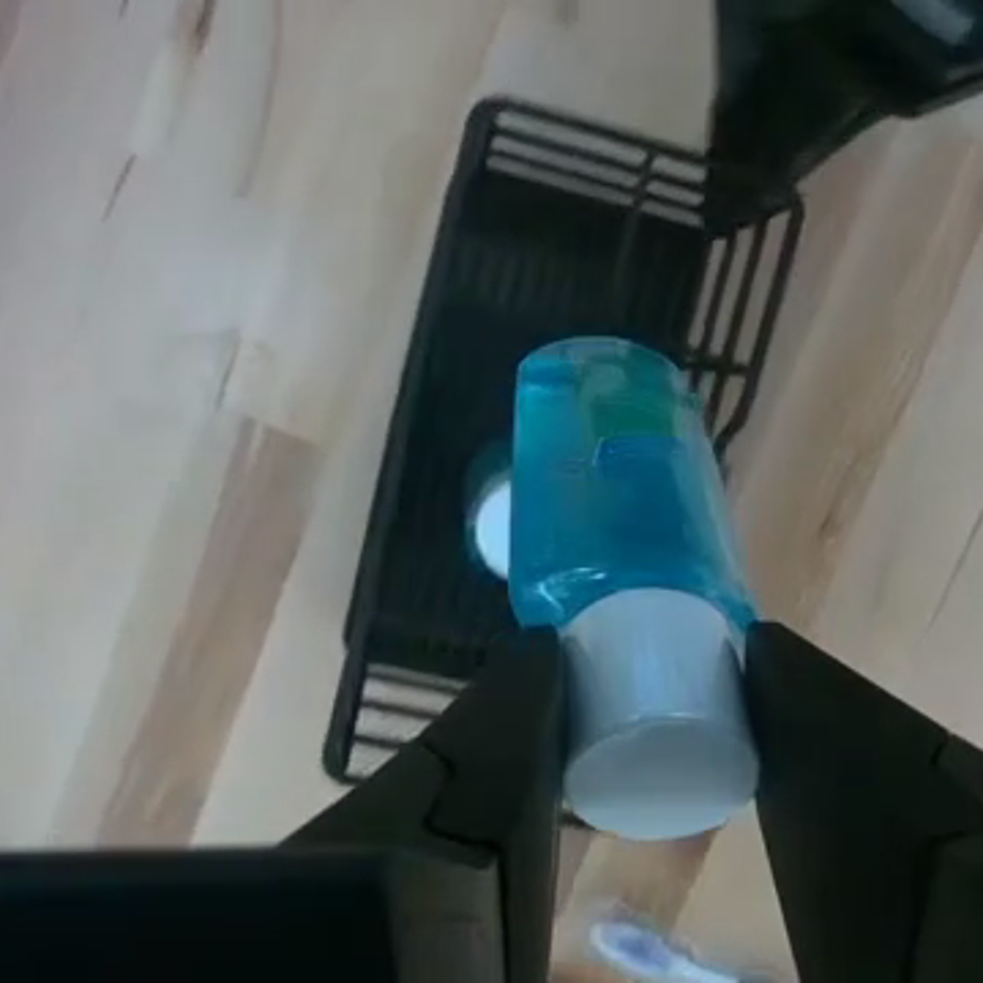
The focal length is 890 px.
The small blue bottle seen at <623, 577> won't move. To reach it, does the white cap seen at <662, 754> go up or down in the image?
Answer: up
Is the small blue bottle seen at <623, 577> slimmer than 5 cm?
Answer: yes
